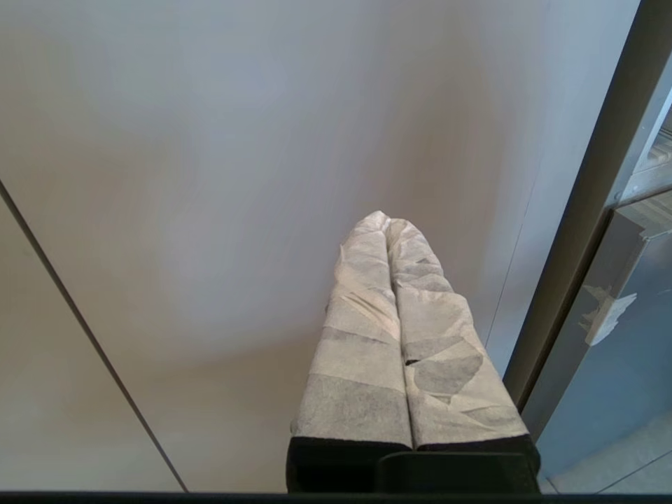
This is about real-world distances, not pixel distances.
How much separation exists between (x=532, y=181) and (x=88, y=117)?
427 mm

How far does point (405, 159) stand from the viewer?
1.335 ft

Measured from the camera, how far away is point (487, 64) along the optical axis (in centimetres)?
37.8

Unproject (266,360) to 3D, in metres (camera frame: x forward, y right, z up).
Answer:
(0.508, -0.077, -0.121)

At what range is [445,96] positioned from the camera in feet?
1.254

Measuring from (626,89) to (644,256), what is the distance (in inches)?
7.54

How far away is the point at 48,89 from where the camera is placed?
0.271 meters

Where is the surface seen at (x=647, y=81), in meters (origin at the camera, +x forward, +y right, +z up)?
(0.457, 0.318, 0.174)

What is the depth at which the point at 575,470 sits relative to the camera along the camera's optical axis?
3.504ft

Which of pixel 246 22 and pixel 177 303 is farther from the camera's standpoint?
pixel 177 303

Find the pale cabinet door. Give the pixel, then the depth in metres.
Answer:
[176,211], 0.352 metres

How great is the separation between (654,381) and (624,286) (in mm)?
497

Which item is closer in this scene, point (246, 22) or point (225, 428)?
point (246, 22)

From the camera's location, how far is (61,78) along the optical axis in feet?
0.885

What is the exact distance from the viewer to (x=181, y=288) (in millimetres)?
399

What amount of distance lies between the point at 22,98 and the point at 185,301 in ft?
0.659

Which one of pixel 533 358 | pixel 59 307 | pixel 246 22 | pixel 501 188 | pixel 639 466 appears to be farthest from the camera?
pixel 639 466

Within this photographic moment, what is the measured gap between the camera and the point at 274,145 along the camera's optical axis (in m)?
0.350
